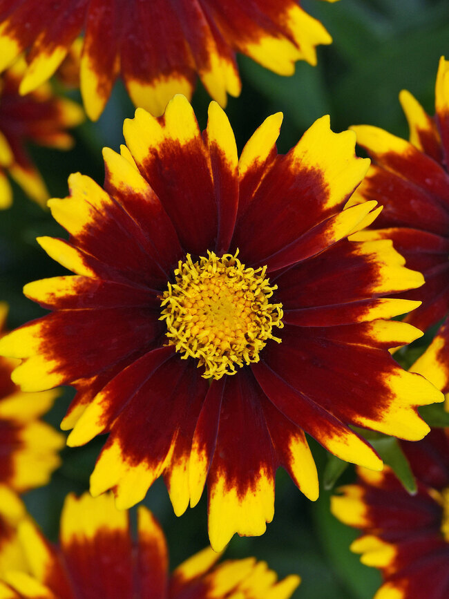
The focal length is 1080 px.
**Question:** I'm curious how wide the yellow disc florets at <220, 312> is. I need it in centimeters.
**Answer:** About 1.4 cm

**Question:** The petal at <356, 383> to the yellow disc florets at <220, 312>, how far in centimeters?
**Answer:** About 1.8 cm

